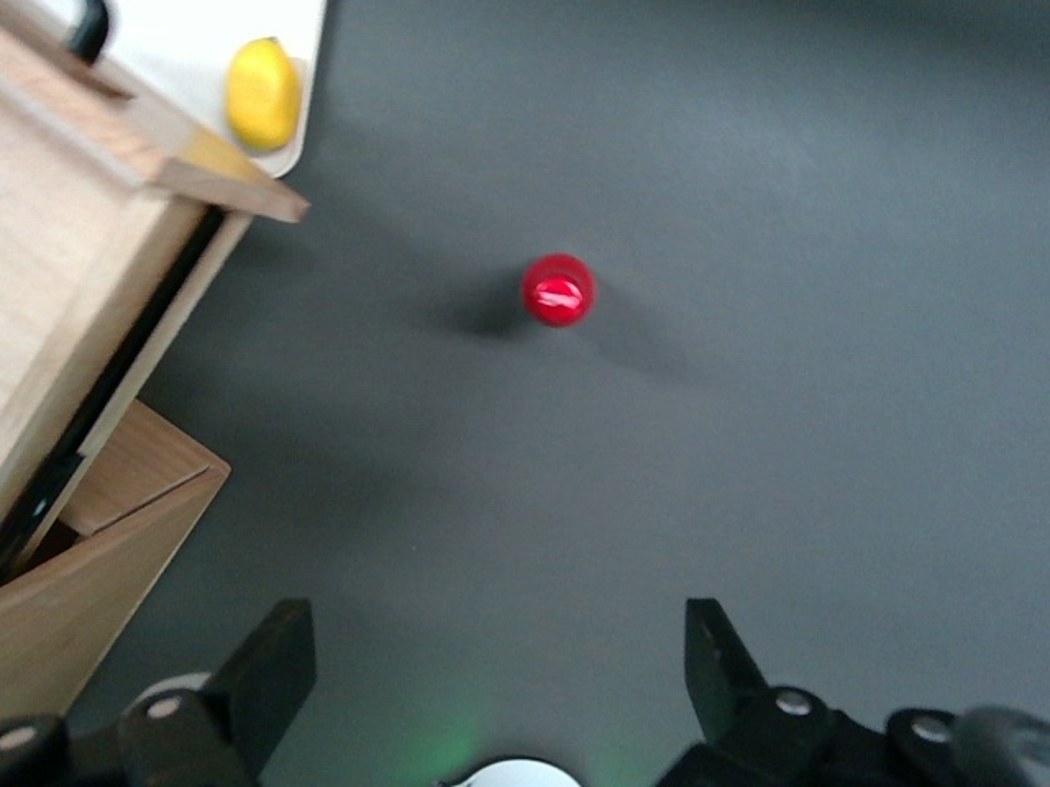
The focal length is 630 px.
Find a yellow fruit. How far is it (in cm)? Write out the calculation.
Pixel: (264, 94)
Opposite edges: (264, 38), (264, 150)
Apparent span = 150 − 38 = 112 px
True span ≈ 8.2 cm
Distance = focal length × true span ÷ apparent span = 630 × 8.2 ÷ 112 = 46.1 cm
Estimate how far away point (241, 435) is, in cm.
59.0
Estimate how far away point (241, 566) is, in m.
0.619
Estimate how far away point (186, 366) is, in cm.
57.6
